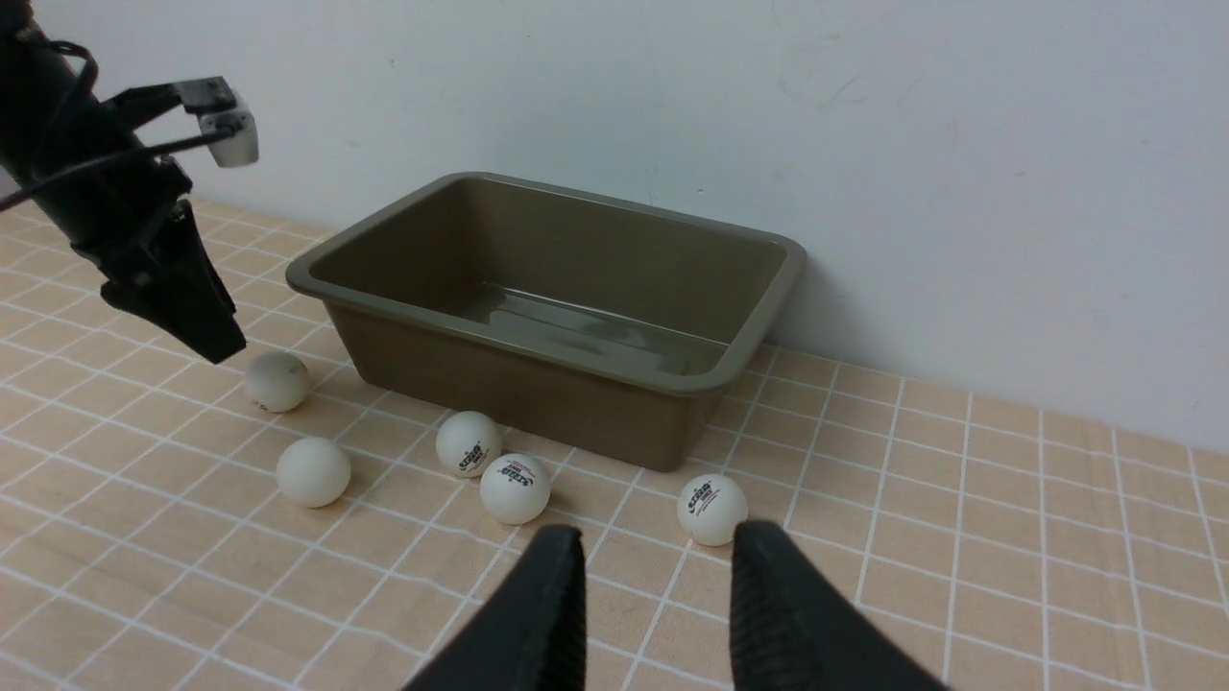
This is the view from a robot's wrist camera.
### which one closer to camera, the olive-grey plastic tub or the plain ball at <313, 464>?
the plain ball

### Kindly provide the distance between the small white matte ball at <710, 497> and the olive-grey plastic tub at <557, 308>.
28.9 centimetres

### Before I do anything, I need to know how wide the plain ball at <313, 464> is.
3.9 centimetres

